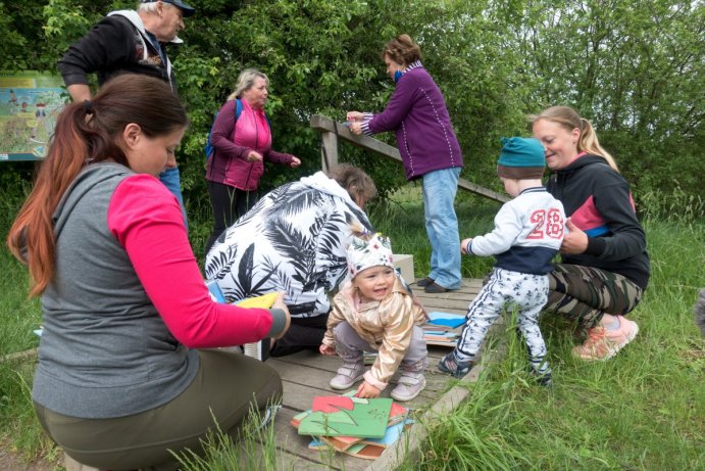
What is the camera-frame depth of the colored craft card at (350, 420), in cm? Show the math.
Edges: (304, 415), (389, 419)
Actual span across the view ≈ 32.4 cm
Span in pixels = √((389 − 304)² + (419 − 415)²) = 85 px
Focal length ≈ 560 px
Depth = focal length × actual span / span in pixels = 560 × 32.4 / 85 = 213.5 cm
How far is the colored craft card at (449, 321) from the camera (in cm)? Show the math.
Edges: (429, 317), (464, 322)
Actual span across the view ≈ 22.3 cm
Span in pixels = √((464 − 429)² + (322 − 317)²) = 35 px
Depth = focal length × actual span / span in pixels = 560 × 22.3 / 35 = 356.8 cm
